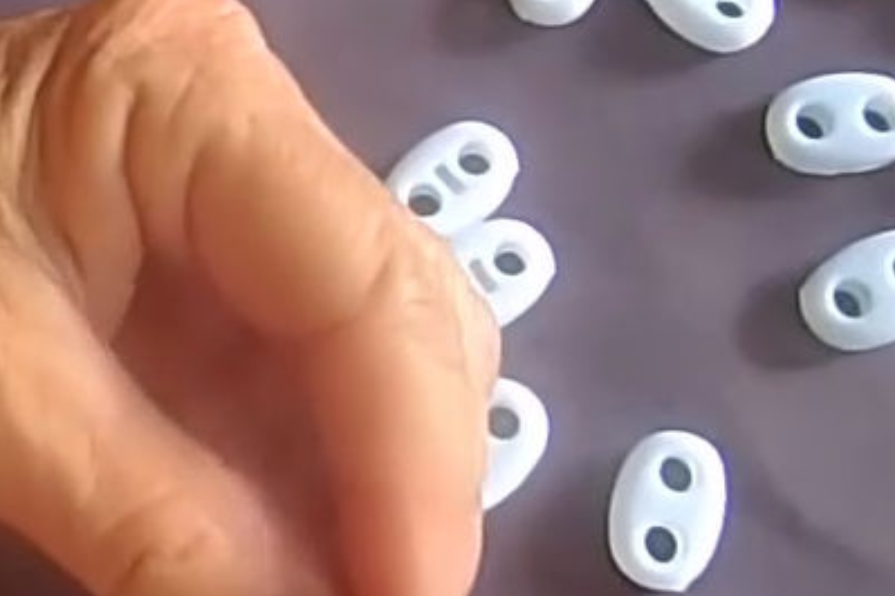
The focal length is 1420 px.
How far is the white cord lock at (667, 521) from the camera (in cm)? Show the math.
Edges: (666, 430), (666, 592)
True span: about 2.4 cm
Apparent span = 592 - 430 = 162 px
Distance = focal length * true span / apparent span = 1420 * 2.4 / 162 = 21.0 cm
